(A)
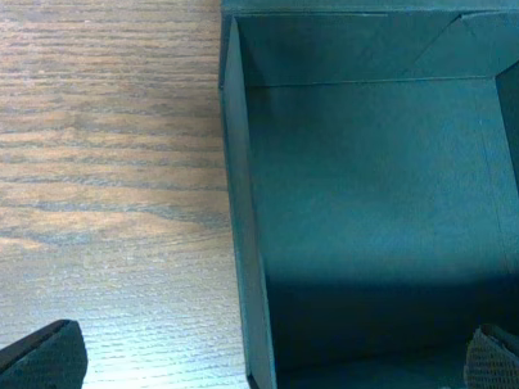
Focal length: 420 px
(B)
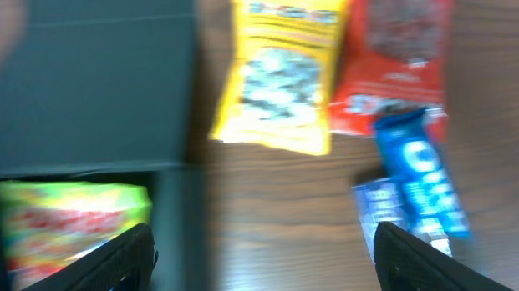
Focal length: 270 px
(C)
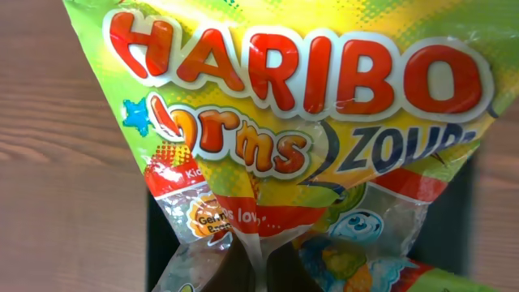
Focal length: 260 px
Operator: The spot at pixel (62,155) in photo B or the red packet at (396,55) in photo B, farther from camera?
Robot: The red packet at (396,55) in photo B
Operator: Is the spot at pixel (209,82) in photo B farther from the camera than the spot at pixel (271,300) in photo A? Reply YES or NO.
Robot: YES
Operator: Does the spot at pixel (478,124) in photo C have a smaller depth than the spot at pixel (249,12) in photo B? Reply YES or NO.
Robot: YES
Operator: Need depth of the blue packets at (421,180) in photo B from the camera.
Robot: 9.6 inches
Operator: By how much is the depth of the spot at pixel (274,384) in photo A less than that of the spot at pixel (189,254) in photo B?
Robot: 4.0 inches
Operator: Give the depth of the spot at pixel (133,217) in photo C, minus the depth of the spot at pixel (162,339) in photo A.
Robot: 1.5 inches
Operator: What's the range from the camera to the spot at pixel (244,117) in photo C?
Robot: 2.9 inches
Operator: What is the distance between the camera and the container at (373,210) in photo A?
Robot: 10.4 inches
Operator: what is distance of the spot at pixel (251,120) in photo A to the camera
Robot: 10.4 inches
